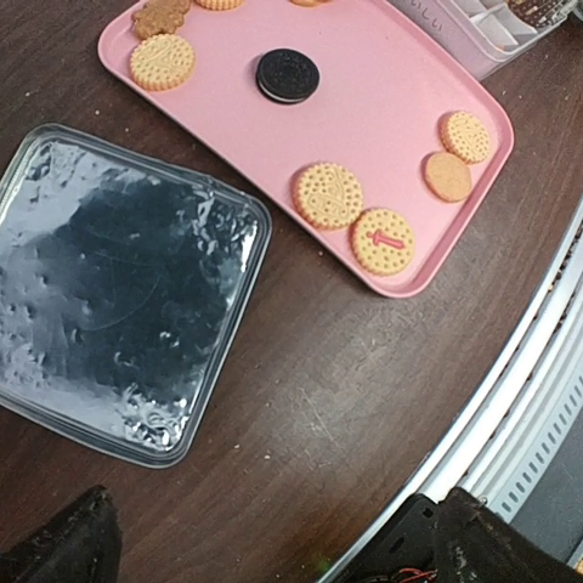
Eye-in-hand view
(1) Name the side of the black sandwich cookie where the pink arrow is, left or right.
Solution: right
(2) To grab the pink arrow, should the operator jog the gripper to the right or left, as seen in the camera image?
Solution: right
